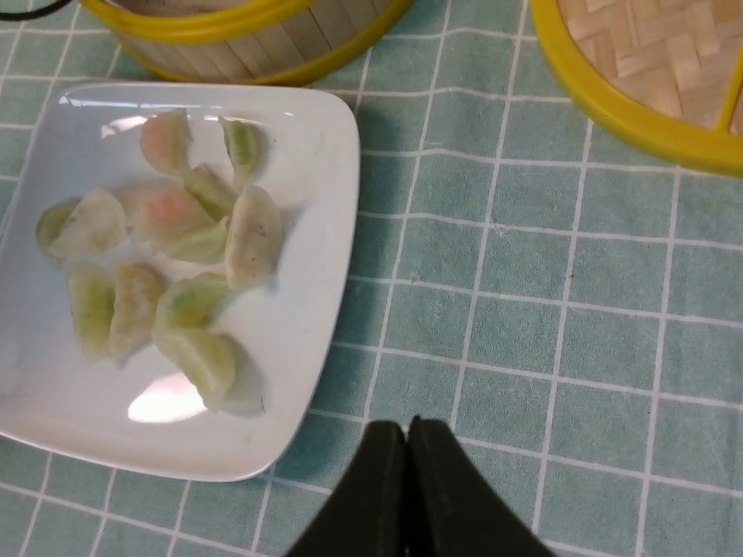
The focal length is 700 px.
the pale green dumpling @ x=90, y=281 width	1.0 inches
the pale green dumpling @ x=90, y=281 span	2.5 inches
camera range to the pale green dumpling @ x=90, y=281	17.1 inches
